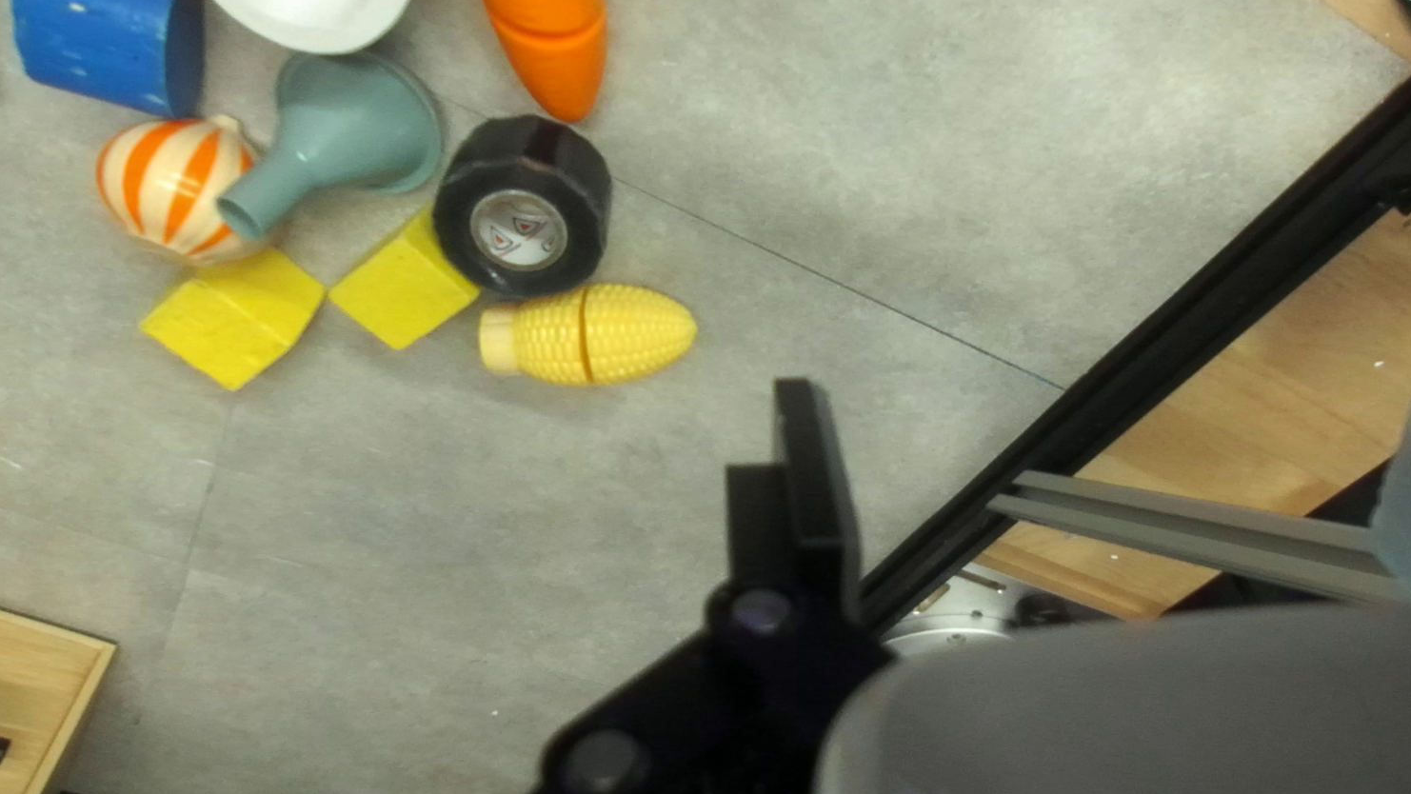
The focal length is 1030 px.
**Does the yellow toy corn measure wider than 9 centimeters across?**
No.

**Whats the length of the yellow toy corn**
8 centimeters, roughly.

